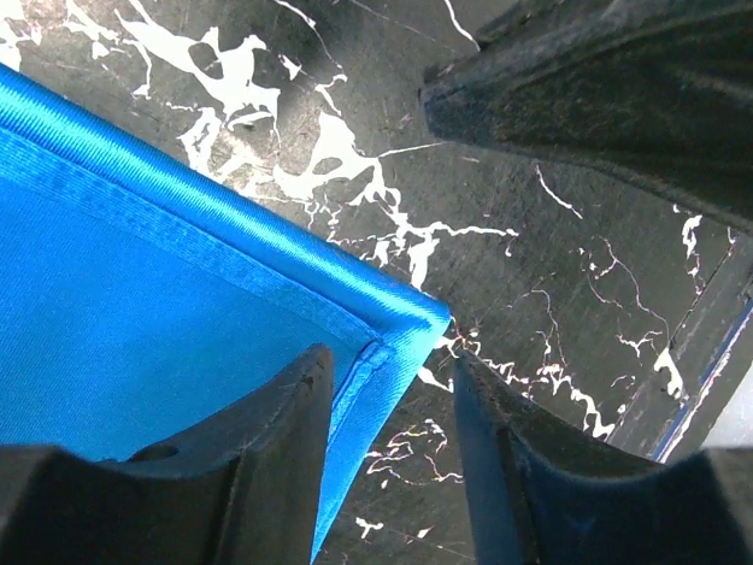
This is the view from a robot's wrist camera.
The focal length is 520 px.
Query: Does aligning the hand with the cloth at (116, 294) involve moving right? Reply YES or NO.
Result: NO.
